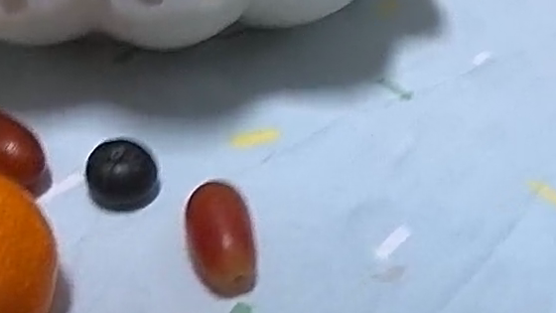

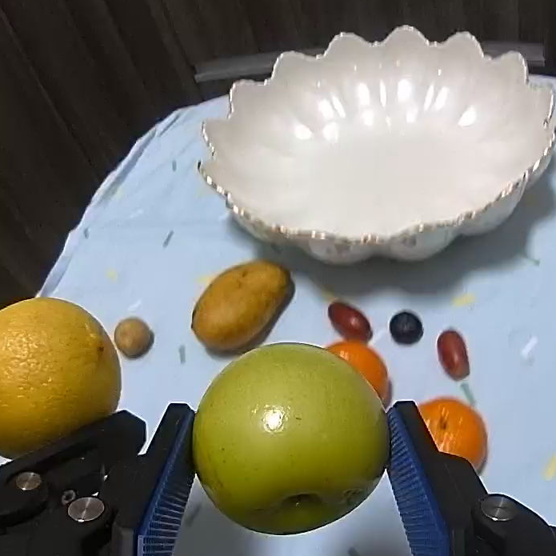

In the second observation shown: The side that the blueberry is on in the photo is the right.
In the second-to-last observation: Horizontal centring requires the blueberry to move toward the right.
